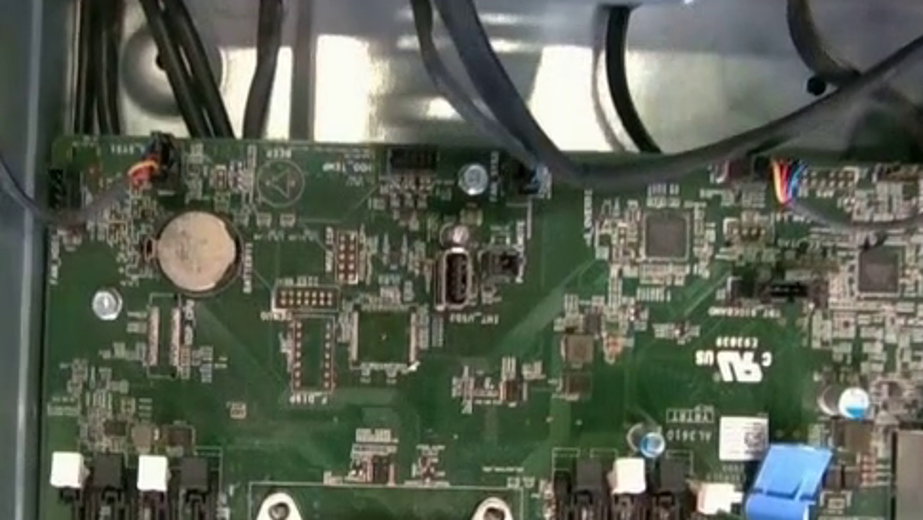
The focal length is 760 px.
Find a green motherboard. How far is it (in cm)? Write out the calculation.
Pixel: (394, 340)
Endpoints: (43, 445), (891, 453)
Size in the image = sqrt((891 - 43)^2 + (453 - 445)^2) = 848 px
Real size ≈ 22.4 cm
Depth = focal length * real size / size in the image = 760 * 22.4 / 848 = 20.1 cm
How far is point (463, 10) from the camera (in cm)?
13.3
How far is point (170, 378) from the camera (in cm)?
19.6
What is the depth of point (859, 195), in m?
0.200
